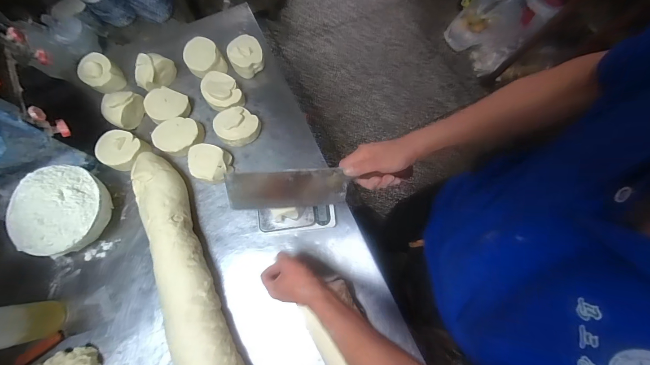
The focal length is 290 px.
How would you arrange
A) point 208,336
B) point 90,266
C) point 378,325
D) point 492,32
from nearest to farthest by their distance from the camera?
point 208,336
point 378,325
point 90,266
point 492,32

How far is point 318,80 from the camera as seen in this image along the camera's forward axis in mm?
1755

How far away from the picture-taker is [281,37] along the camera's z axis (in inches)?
73.08

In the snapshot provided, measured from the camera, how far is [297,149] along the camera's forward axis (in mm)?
734

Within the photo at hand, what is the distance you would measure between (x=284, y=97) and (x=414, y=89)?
4.069 feet

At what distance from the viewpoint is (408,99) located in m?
1.762

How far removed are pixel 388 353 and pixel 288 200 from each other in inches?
11.55

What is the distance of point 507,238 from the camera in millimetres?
286

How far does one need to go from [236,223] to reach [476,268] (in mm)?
509

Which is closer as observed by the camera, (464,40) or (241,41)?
(241,41)

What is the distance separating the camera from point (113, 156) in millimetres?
676

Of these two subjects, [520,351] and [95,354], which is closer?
[520,351]

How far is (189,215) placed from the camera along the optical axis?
64.6 cm

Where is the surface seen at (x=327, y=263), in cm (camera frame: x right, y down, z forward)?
(0.6, 18.6, 65.9)

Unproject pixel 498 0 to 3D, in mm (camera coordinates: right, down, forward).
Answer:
(1069, -1125, 1775)

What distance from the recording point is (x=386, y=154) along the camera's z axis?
475 mm

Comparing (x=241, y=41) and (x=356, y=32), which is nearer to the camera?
(x=241, y=41)

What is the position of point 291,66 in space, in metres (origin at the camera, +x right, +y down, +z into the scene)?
(-0.211, -0.722, 1.780)

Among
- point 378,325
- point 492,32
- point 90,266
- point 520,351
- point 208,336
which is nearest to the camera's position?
point 520,351

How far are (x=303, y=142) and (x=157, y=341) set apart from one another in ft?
1.812

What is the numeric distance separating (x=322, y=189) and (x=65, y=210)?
0.534 meters

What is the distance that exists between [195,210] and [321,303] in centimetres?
41.5

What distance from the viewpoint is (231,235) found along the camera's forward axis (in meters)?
0.668
